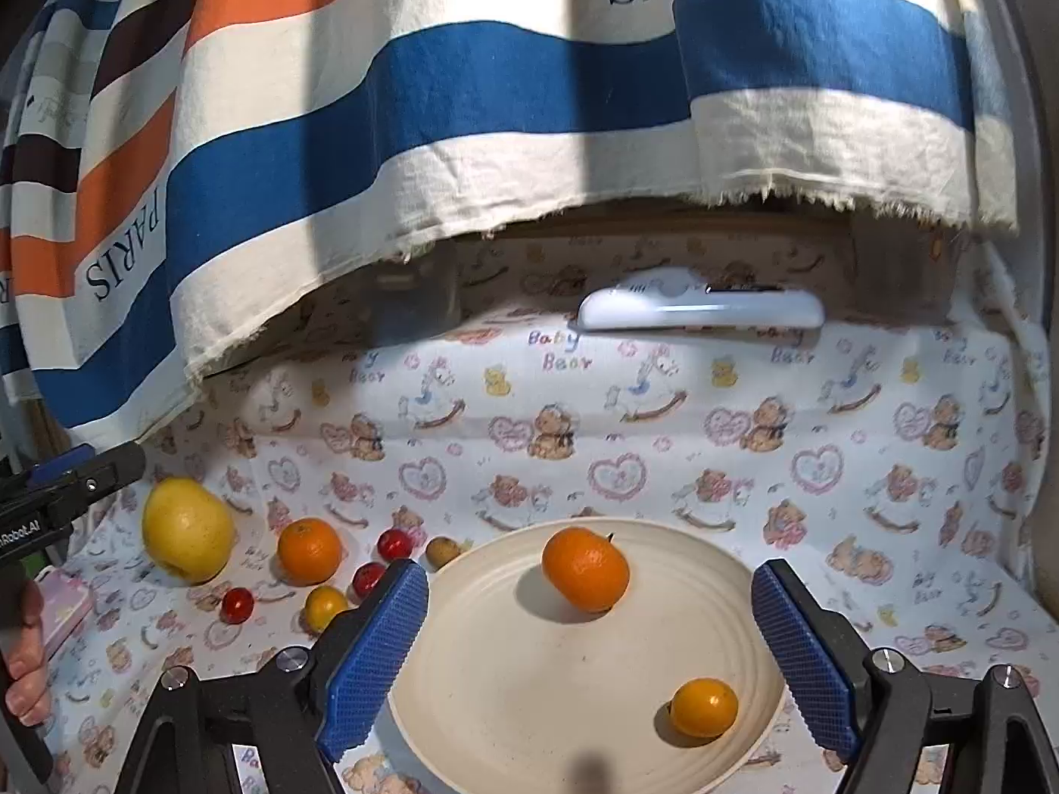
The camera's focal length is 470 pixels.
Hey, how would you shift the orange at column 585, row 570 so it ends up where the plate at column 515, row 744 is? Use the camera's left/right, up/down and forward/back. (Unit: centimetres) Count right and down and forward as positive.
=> -3.1, +6.9, -5.7
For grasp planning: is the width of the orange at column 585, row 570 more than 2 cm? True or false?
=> true
